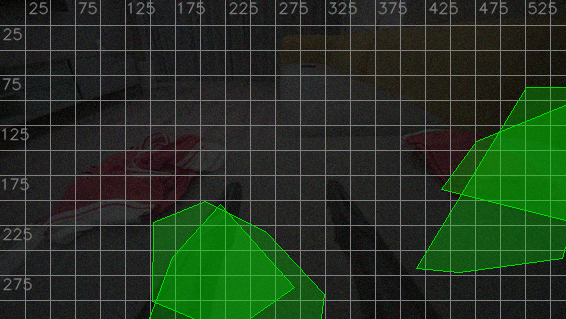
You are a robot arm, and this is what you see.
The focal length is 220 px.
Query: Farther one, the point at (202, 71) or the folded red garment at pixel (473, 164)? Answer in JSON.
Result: {"result": "point at (202, 71)"}
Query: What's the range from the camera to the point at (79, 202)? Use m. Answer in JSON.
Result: {"result_m": 0.27}
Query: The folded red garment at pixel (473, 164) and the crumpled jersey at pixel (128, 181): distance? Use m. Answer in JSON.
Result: {"result_m": 0.49}
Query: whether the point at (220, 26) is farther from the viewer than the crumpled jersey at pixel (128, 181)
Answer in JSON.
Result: {"result": true}
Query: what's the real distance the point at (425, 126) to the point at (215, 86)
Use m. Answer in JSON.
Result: {"result_m": 3.15}
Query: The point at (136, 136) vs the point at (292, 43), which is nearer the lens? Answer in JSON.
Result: {"result": "point at (136, 136)"}
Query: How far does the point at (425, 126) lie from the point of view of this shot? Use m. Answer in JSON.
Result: {"result_m": 0.74}
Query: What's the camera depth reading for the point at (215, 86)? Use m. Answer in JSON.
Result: {"result_m": 3.26}
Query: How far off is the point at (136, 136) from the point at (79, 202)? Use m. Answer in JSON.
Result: {"result_m": 1.49}
